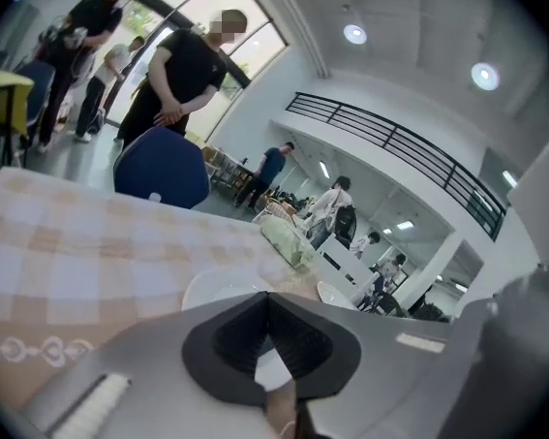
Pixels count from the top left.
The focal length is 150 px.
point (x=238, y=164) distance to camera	2.98 m
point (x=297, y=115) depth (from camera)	3.62 m
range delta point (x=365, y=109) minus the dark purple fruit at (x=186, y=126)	No dark purple fruit visible
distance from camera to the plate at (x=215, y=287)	0.15 m
